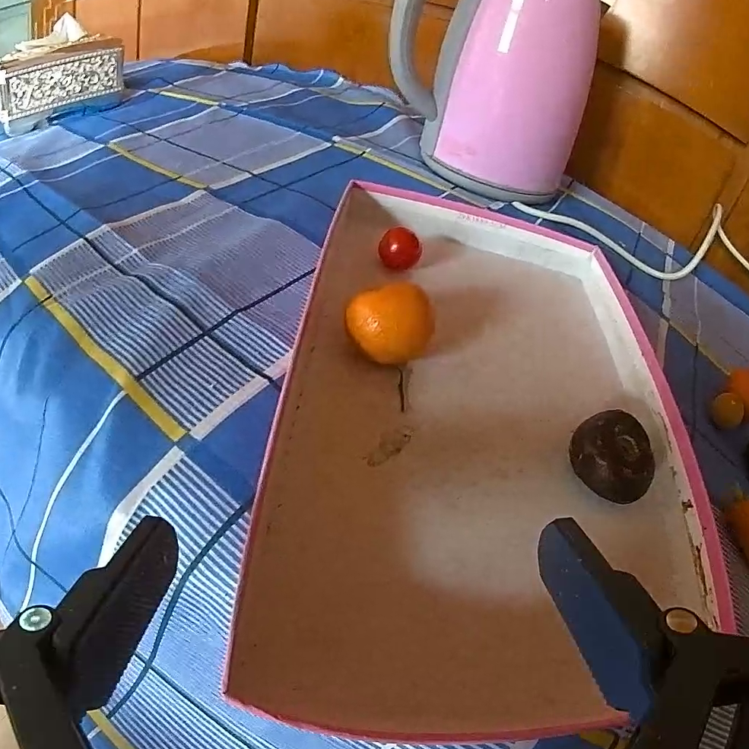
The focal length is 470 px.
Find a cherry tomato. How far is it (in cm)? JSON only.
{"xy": [400, 249], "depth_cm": 26.8}
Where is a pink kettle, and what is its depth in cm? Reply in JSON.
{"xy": [512, 77], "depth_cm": 31.3}
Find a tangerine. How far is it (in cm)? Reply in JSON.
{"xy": [388, 322], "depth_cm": 20.1}
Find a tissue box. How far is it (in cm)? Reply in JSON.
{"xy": [56, 81], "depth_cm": 38.8}
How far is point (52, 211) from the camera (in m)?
0.279
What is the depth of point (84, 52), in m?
0.388
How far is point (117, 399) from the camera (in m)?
0.188
